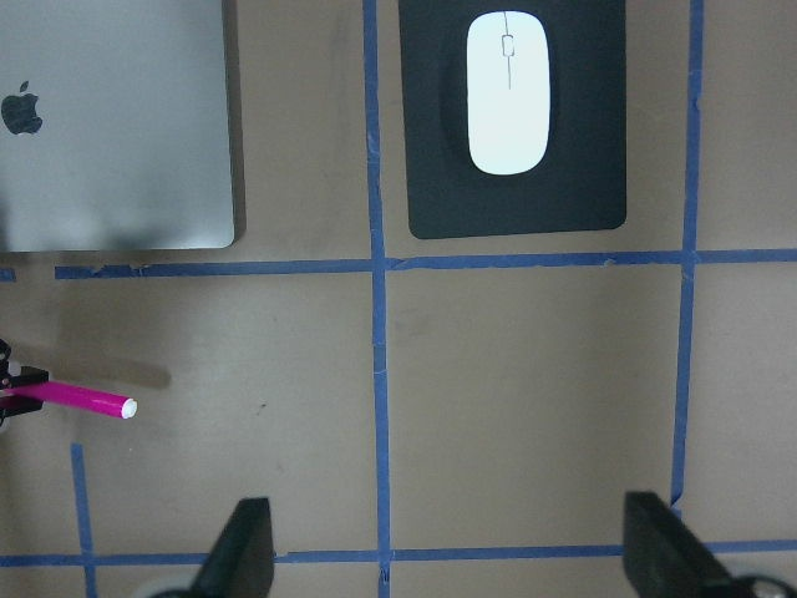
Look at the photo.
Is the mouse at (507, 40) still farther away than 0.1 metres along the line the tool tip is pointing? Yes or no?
yes
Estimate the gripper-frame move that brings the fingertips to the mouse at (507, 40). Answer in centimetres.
right 6.1 centimetres / up 20.9 centimetres / forward 26.5 centimetres
